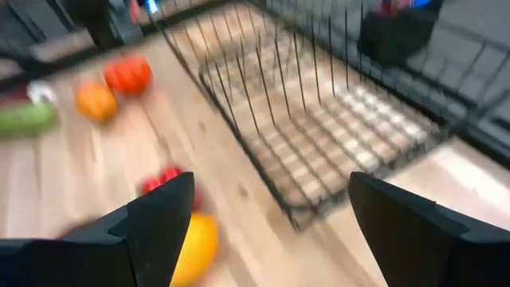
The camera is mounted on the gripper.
**Is the gripper's right side, from the camera's view, the side facing the fruit at (128, 72)?**
No.

**To get closer to the orange tomato at (96, 103), which way should the gripper slide sideways in the camera's view, left or right?**
Left.

